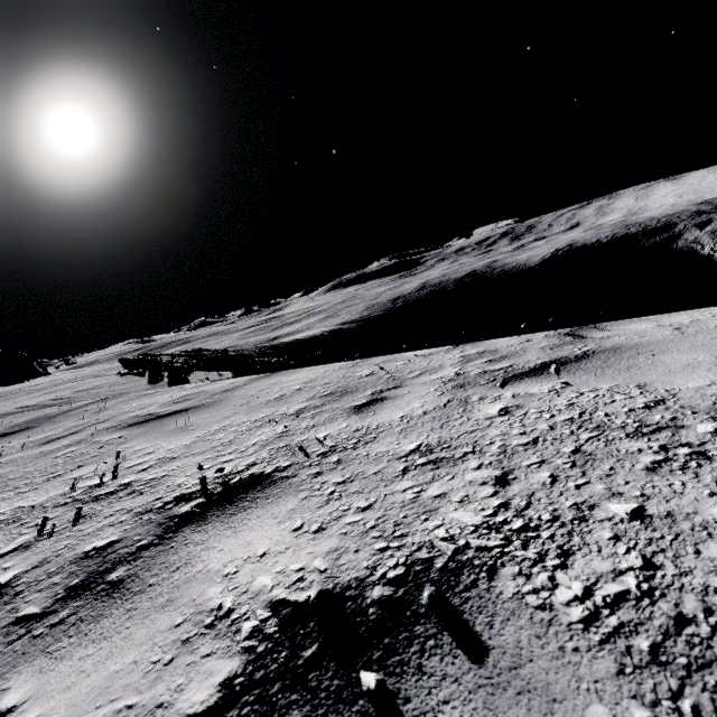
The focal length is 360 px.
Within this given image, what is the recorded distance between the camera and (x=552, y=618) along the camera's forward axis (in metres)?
0.72

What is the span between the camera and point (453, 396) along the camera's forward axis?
8.05 feet

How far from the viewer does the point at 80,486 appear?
2408mm

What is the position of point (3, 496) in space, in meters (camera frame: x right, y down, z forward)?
(-2.59, 1.01, 2.62)

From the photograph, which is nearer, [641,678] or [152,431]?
[641,678]

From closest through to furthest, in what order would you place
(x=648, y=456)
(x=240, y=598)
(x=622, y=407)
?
(x=240, y=598)
(x=648, y=456)
(x=622, y=407)

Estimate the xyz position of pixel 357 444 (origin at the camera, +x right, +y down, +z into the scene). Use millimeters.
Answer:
(-3, 466, 1951)

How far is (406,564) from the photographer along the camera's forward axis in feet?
3.12

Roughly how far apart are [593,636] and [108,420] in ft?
18.3

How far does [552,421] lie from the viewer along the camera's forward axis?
1.63m

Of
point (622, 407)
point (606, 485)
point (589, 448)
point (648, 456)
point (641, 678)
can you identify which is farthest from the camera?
point (622, 407)

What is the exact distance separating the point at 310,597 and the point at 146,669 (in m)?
0.42

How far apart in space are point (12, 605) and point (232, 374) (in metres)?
12.8

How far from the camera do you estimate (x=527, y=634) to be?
0.70m

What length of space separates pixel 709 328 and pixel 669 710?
10.1 feet

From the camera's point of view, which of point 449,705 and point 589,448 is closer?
point 449,705

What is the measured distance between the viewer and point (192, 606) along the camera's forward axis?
101cm

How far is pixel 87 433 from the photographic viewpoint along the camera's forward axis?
430 cm

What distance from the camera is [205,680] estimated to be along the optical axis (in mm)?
790

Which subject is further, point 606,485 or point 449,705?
point 606,485

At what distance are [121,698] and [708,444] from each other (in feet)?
5.83

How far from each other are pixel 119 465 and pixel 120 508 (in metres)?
1.07

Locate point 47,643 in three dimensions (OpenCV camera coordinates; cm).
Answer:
(-89, 82, 103)
